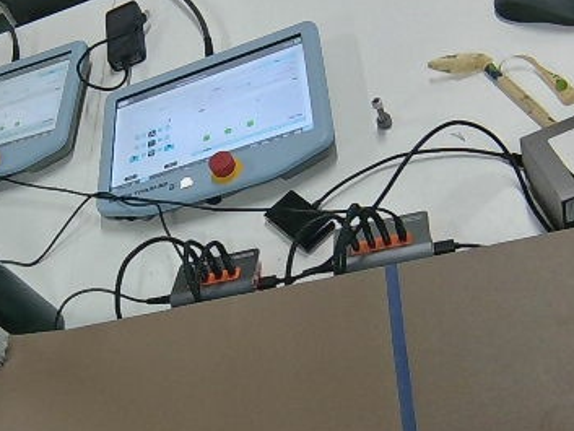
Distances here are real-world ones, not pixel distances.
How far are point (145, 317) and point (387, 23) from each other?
0.49 m

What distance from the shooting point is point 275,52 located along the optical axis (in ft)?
3.08

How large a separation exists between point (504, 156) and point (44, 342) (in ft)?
1.60

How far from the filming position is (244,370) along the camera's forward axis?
24.00 inches

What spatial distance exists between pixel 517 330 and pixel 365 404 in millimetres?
121

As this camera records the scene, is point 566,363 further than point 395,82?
No

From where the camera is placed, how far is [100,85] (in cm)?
107.3

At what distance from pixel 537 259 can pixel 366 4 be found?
0.50 m

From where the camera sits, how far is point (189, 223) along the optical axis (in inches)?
33.85

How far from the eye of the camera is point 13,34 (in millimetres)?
1220

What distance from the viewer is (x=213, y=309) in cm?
65.3

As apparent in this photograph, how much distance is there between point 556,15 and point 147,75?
0.52 metres

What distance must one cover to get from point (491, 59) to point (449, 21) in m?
0.09

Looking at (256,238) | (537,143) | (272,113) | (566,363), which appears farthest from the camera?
(272,113)

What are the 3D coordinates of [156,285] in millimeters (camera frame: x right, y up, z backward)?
(-145, -78, -827)

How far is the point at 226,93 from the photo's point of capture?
92.7cm

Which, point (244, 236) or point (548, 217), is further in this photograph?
point (244, 236)

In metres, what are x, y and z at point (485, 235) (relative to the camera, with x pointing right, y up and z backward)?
(0.185, -0.019, -0.733)

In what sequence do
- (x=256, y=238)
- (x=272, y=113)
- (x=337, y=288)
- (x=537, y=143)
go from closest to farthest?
(x=337, y=288) < (x=537, y=143) < (x=256, y=238) < (x=272, y=113)

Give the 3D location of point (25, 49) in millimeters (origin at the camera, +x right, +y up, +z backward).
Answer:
(-422, 269, -1191)

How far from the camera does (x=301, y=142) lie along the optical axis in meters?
0.83

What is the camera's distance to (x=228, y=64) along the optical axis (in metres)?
0.96

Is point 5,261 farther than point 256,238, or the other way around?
point 5,261
